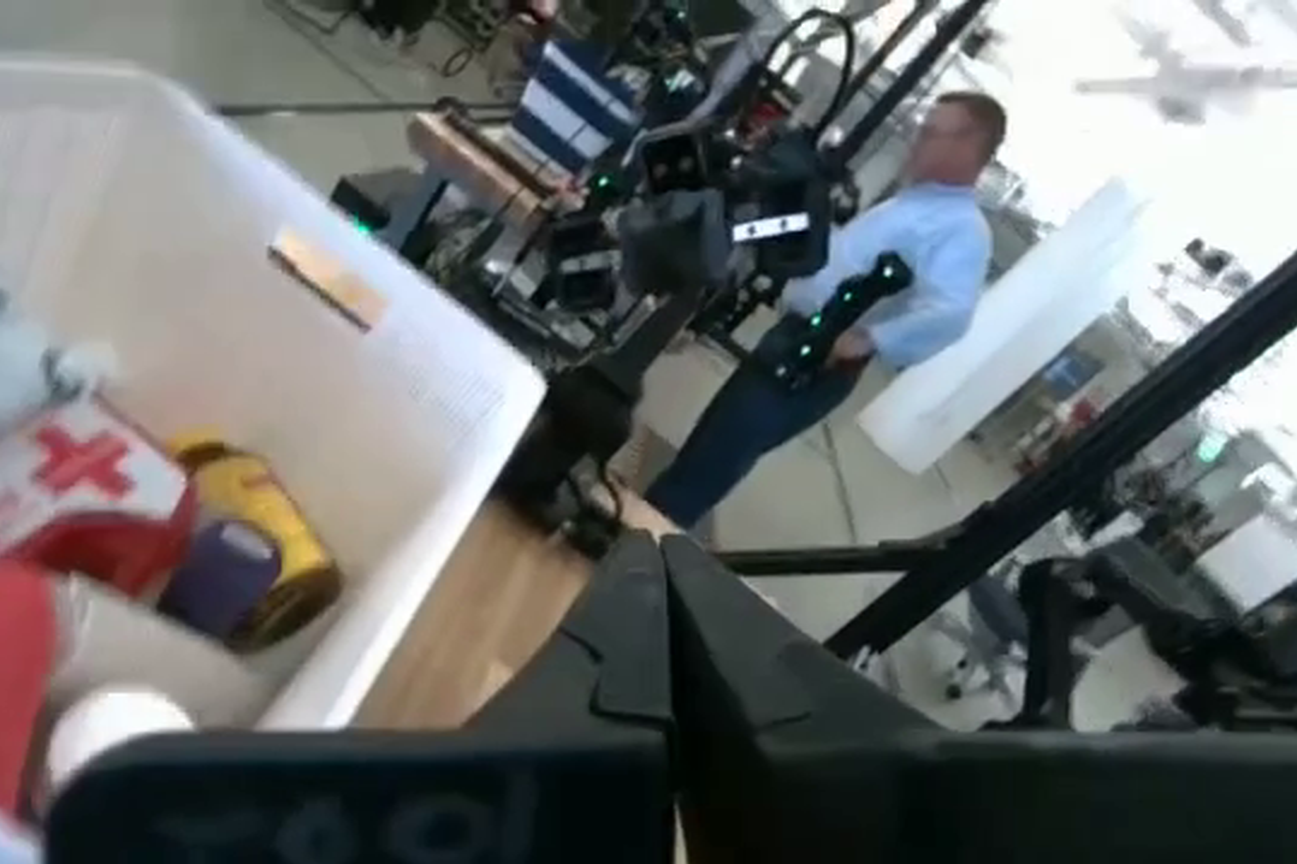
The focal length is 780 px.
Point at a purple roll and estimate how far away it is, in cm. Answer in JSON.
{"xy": [222, 578], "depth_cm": 38.3}
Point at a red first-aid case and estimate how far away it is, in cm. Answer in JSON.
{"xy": [78, 494], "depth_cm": 37.8}
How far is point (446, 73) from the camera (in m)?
4.734
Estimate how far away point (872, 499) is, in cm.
440.5
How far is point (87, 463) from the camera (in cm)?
38.9
